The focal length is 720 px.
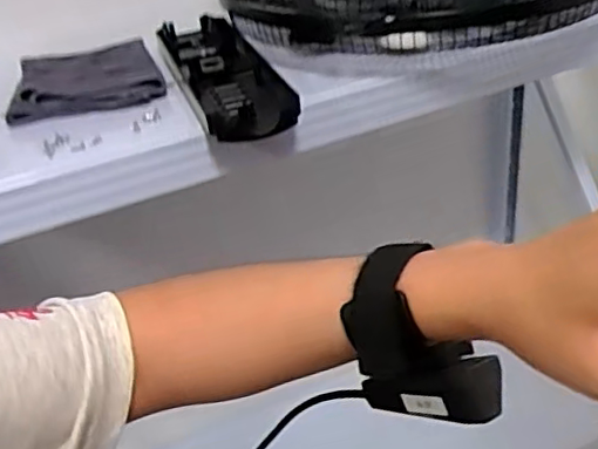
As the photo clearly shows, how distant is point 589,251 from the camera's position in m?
0.266

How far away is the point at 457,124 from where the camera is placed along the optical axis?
82.8 centimetres

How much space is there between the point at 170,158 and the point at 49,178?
4.33 inches

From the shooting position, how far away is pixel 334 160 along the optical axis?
0.777 meters

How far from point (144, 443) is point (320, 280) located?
1142 mm

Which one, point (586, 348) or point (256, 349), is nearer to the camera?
point (586, 348)

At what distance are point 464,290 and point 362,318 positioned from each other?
0.053m

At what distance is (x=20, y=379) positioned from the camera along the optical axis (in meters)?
0.345

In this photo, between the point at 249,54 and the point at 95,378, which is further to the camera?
the point at 249,54

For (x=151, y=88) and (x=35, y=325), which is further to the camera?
(x=151, y=88)

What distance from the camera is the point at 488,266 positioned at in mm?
312

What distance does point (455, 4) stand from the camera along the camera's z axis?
2.323 feet

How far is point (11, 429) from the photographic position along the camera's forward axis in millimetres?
343

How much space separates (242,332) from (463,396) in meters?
0.119

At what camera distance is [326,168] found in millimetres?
779

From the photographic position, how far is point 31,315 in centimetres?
38.1

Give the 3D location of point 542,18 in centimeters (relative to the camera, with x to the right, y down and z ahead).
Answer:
(24.4, -20.6, 72.6)

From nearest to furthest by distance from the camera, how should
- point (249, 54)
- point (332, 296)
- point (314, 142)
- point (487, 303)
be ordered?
point (487, 303) < point (332, 296) < point (314, 142) < point (249, 54)

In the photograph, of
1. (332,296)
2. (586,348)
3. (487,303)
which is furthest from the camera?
(332,296)

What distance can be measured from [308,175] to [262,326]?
417 millimetres

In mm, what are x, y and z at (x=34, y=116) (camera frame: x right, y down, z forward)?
(-271, -110, 754)

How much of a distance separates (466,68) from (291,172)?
9.07 inches

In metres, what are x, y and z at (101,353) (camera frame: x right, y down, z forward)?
(-0.103, 0.067, 0.375)
